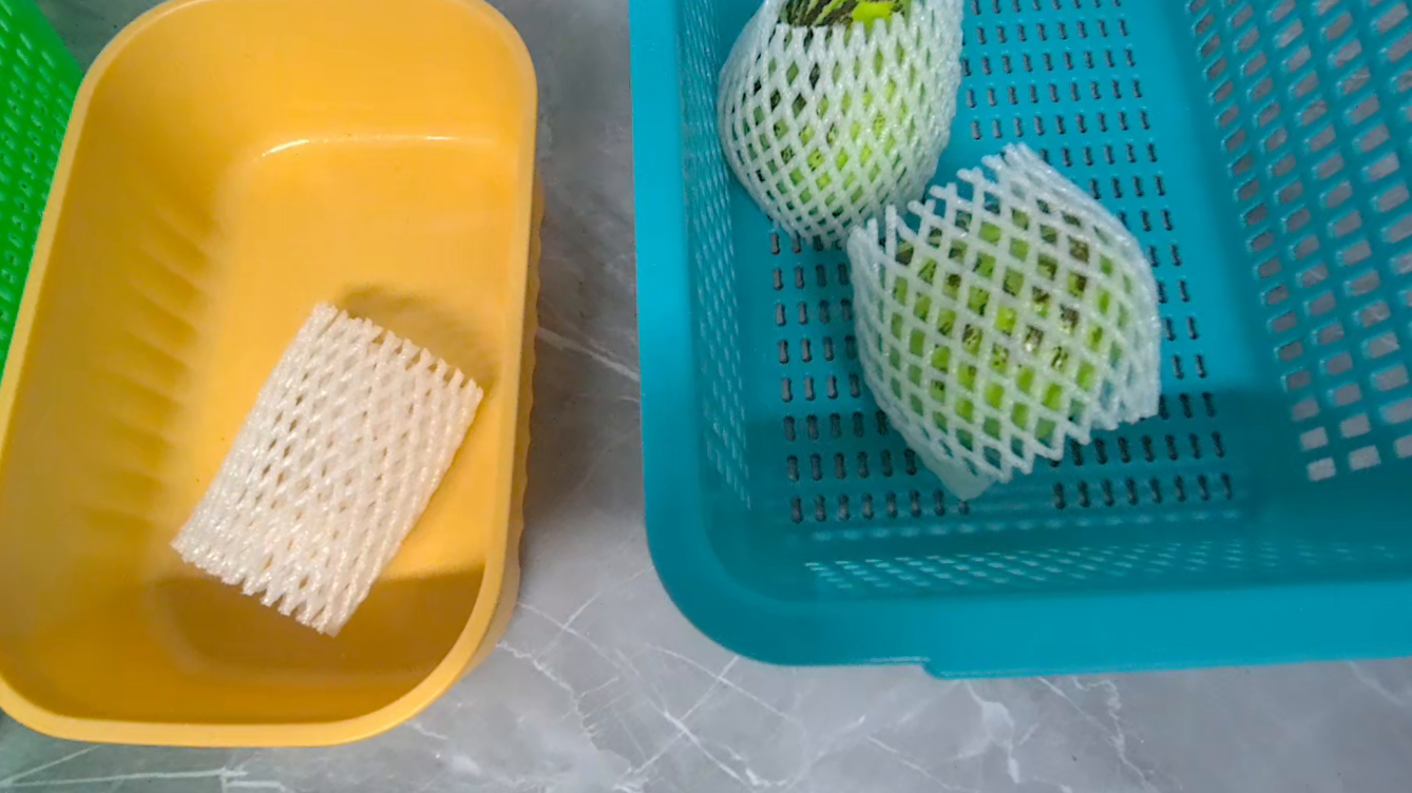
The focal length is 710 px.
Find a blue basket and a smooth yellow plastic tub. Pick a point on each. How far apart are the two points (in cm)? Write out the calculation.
Blue basket: pixel (1315, 61), depth ≈ 25.4 cm
Smooth yellow plastic tub: pixel (302, 140), depth ≈ 31.0 cm
Gap in the image plane ≈ 39.1 cm
Depth gap = 31.0 − 25.4 = 5.6 cm
Total distance = √(gap in the image plane² + depth gap²) = √(39.1² + 5.6²) = 39.5 cm
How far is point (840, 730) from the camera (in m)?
0.25
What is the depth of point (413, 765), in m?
0.26
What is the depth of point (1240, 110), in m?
0.28
